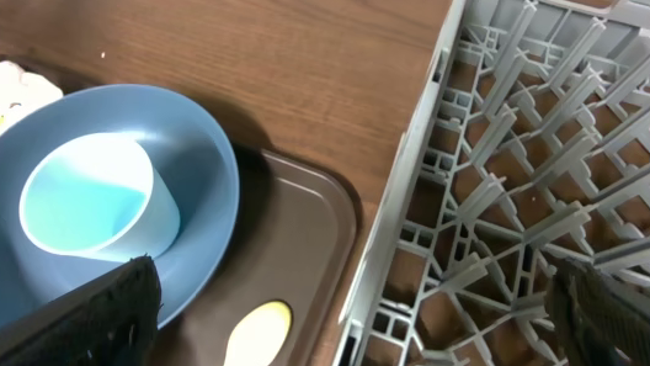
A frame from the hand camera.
Question: find the forward offset of the blue plate located at 15,276 from the fingertips along the tool axis
Answer: 0.148m

Question: Is the blue plate located at 15,276 on the gripper's right or left side?
Answer: left

